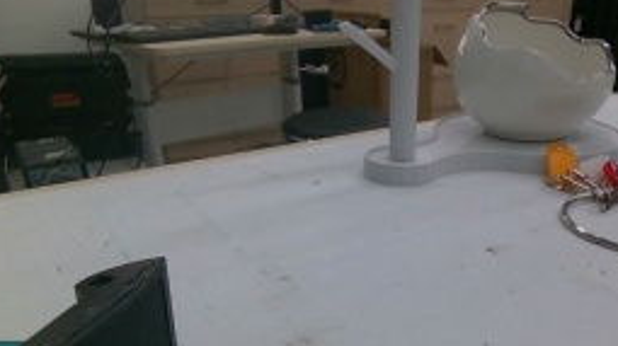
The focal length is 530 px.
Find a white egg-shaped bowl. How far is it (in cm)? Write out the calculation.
Pixel: (534, 73)
Endpoints: (458, 45), (595, 111)
Span in the image = √((595 − 458)² + (111 − 45)²) = 152 px
Actual span ≈ 12.4 cm
Distance from the camera = focal length × actual span ÷ span in the image = 530 × 12.4 ÷ 152 = 43.2 cm
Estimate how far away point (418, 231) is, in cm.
31.1
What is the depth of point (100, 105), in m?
2.199
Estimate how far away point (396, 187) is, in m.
0.379
